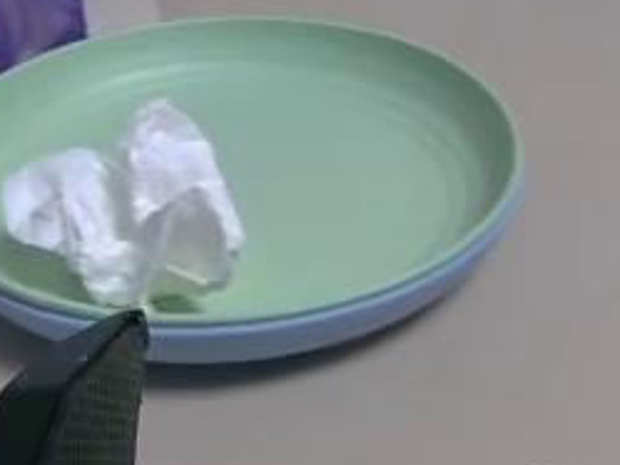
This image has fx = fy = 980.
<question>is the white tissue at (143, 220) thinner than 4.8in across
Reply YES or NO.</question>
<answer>YES</answer>
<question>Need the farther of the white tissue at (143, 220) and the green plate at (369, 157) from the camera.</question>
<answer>the green plate</answer>
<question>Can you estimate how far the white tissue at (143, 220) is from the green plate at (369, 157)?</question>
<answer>119mm</answer>
